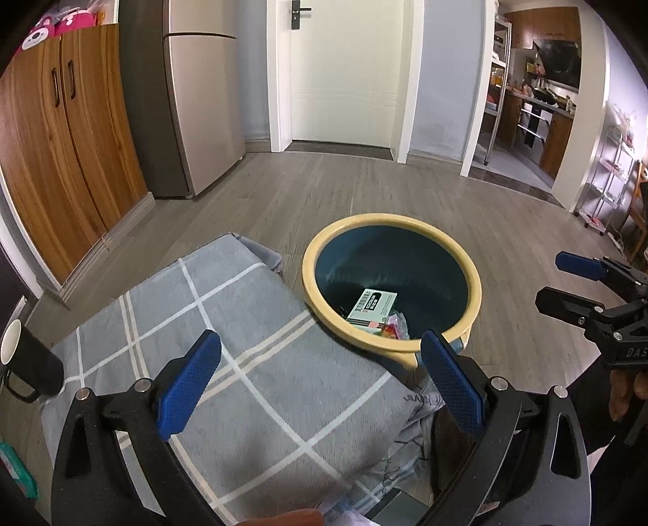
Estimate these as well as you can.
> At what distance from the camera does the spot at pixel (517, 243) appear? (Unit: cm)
It's roughly 83.0 centimetres from the lens.
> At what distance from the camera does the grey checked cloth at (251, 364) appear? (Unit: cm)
It's roughly 26.4 centimetres from the lens.
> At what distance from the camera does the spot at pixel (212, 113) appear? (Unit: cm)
It's roughly 90.6 centimetres from the lens.
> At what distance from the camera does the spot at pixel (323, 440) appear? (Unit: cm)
It's roughly 20.2 centimetres from the lens.
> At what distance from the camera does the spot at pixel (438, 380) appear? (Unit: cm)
It's roughly 8.5 centimetres from the lens.
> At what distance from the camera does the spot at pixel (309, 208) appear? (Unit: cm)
It's roughly 92.7 centimetres from the lens.
